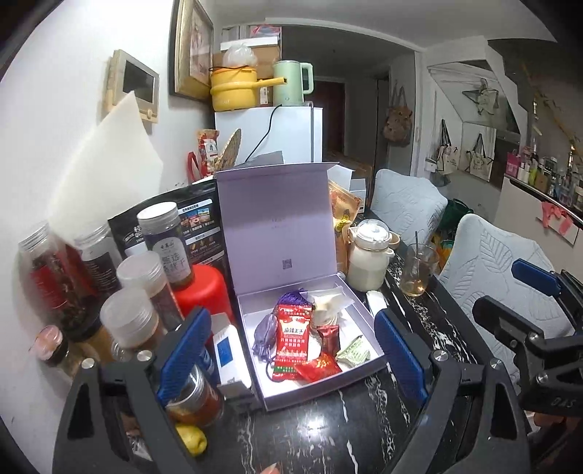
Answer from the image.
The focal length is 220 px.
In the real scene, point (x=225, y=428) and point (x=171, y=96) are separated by 903mm, point to point.
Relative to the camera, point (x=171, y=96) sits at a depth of 559mm.
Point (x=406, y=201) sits 781mm from the camera.
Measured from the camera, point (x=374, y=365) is 308mm away.
